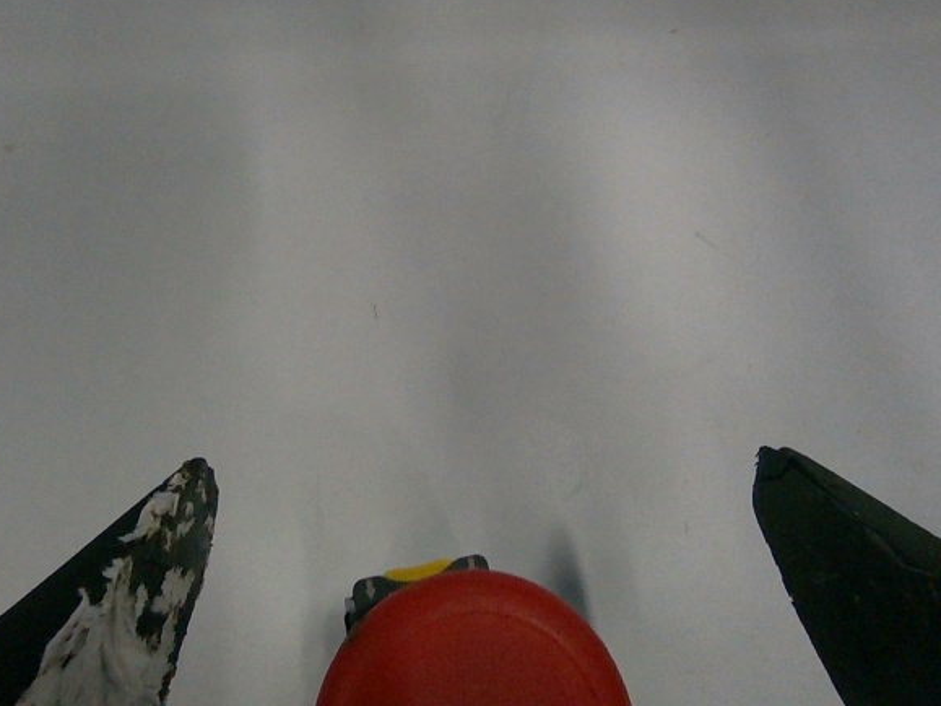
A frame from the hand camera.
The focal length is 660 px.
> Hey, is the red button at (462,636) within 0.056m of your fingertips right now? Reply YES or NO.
YES
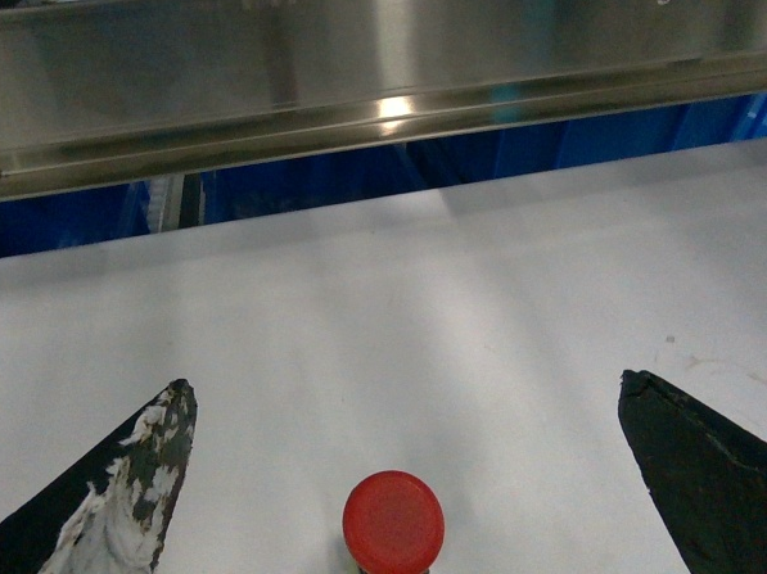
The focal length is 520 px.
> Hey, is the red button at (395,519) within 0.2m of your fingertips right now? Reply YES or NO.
YES
